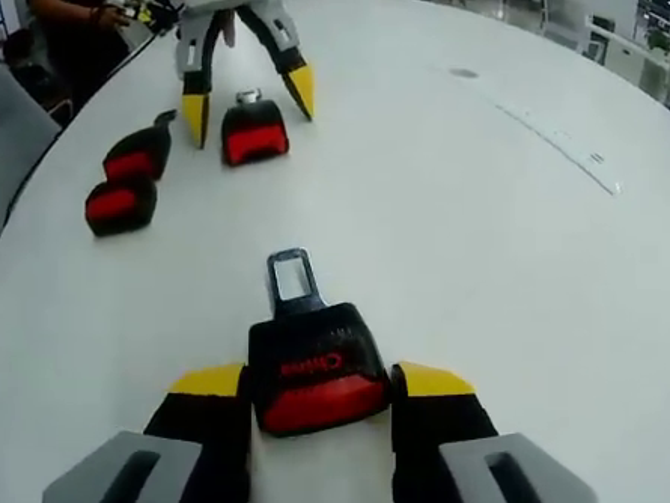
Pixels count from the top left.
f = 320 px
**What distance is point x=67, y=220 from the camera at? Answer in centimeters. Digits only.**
21

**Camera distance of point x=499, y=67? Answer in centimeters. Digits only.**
37

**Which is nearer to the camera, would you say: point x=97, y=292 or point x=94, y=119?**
point x=97, y=292

